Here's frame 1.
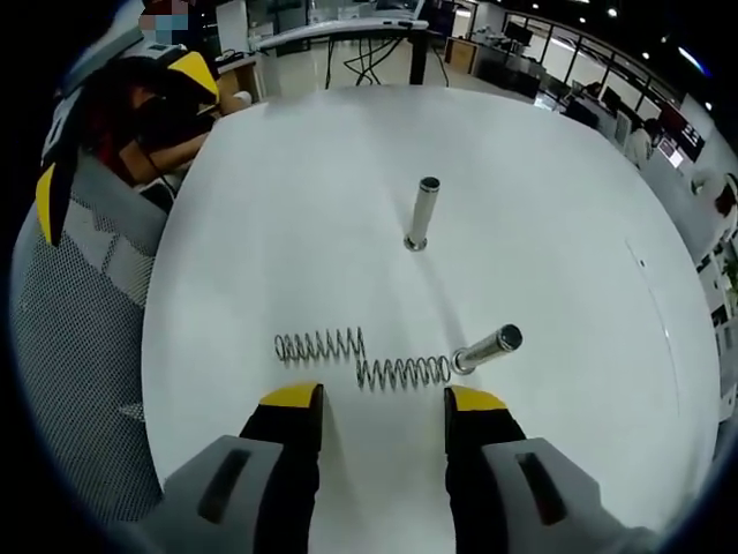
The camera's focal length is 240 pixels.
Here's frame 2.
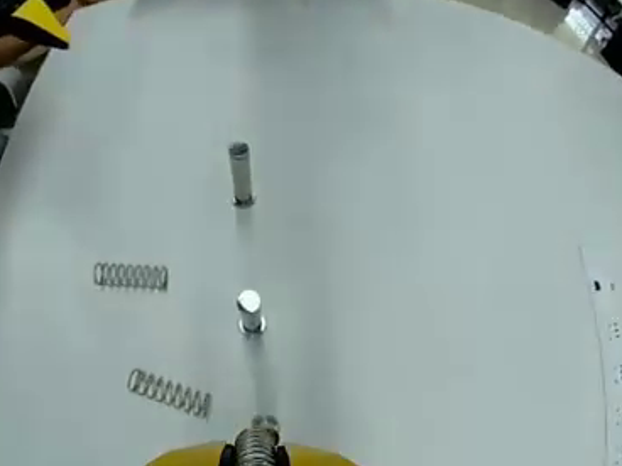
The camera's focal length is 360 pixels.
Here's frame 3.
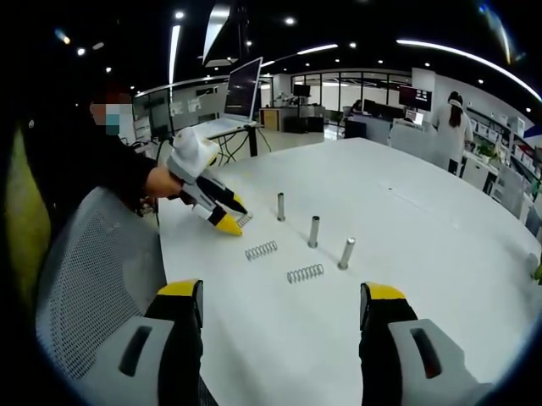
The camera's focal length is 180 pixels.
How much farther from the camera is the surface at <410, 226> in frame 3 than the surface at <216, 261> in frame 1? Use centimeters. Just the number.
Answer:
15.4
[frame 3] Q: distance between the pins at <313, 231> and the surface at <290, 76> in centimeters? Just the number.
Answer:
669.3
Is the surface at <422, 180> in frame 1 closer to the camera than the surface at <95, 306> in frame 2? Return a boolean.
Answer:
True
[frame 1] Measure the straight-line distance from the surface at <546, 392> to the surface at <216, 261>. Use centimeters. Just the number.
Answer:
26.8
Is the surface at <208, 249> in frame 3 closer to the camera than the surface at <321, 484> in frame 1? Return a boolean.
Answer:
False
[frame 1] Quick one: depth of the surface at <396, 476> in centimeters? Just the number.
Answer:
10.6
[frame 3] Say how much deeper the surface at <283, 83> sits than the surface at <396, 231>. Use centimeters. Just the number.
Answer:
487.9
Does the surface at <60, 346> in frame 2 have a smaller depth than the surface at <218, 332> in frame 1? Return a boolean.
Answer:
False
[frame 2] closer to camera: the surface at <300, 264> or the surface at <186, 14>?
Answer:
surface at <300, 264>
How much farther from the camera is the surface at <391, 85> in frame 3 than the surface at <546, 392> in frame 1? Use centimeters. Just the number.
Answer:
366.1
